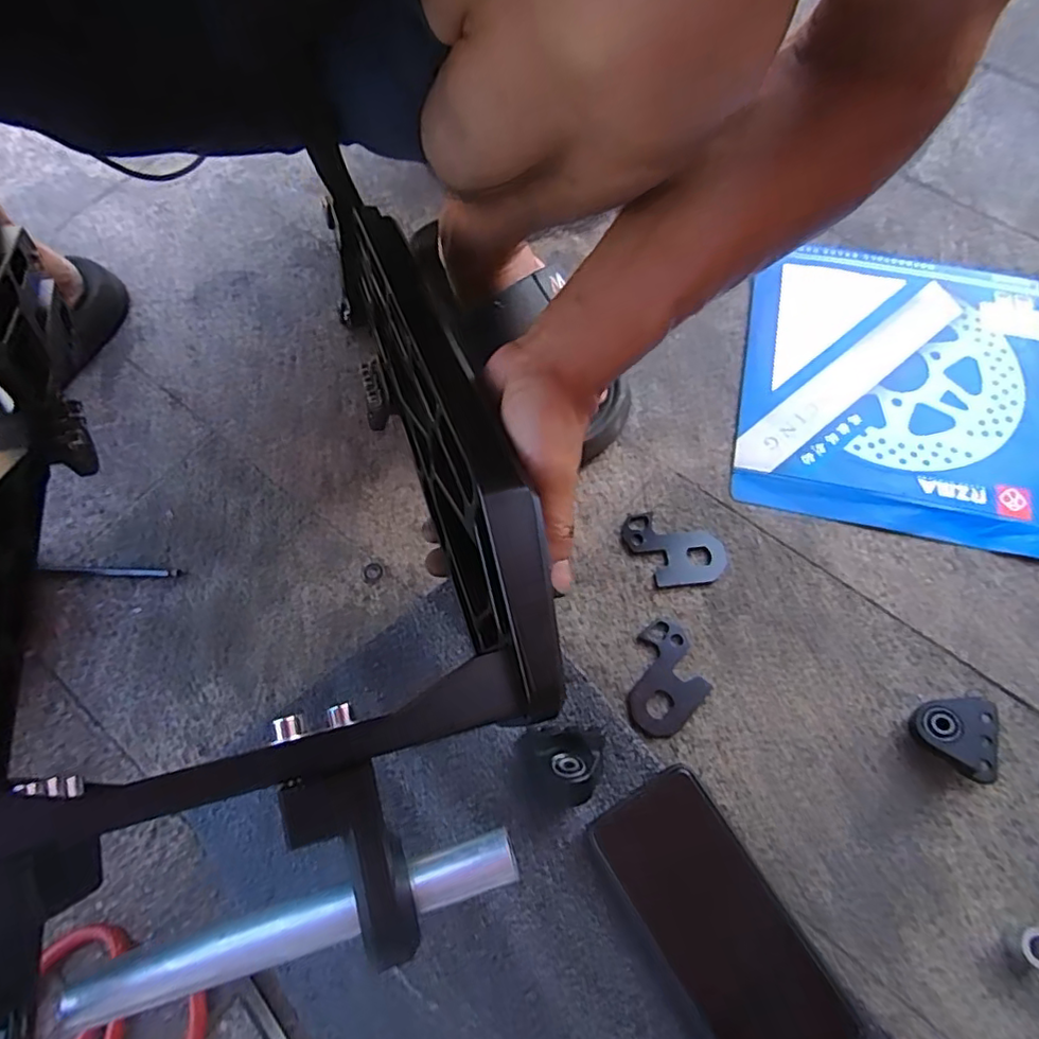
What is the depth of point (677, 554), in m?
0.458
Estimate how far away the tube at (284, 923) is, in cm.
23.7
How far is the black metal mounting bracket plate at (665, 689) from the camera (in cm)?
43.0
